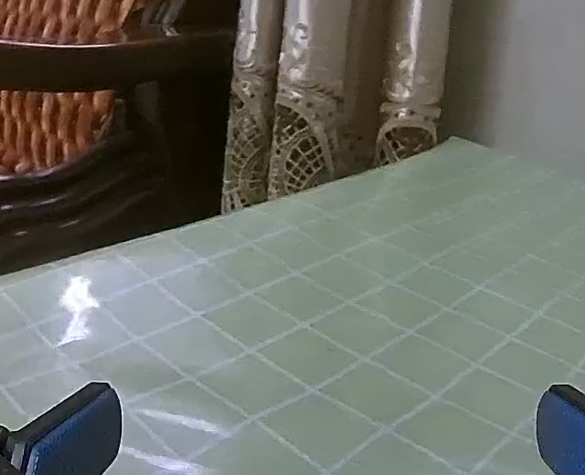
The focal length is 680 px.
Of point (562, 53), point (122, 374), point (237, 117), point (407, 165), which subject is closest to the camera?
point (122, 374)

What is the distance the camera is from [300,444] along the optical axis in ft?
0.749

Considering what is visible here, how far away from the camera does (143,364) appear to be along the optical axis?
263mm

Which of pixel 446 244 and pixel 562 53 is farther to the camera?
pixel 562 53

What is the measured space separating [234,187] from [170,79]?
0.133m

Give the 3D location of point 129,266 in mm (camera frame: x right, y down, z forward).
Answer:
(-81, 14, 334)

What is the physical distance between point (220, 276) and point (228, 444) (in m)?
0.122

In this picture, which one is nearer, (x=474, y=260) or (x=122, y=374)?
(x=122, y=374)

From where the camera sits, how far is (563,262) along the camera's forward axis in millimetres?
384

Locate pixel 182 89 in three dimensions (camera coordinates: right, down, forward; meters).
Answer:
(-0.116, -0.154, 0.693)

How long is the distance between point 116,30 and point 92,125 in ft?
0.367

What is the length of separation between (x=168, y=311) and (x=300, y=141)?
352 millimetres

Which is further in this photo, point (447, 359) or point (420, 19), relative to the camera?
point (420, 19)

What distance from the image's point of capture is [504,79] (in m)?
0.627

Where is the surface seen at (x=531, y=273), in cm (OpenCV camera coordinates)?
(13.4, 2.1, 36.7)

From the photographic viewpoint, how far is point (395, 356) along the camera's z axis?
0.933 feet

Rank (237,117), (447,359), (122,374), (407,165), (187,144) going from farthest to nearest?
(187,144) > (237,117) > (407,165) > (447,359) > (122,374)

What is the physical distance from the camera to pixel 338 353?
0.929 feet

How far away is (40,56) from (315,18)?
24.5 centimetres

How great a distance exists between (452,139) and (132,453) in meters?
0.482

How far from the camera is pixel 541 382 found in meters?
0.272

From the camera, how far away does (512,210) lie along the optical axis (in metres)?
0.459

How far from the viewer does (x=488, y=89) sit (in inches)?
25.24
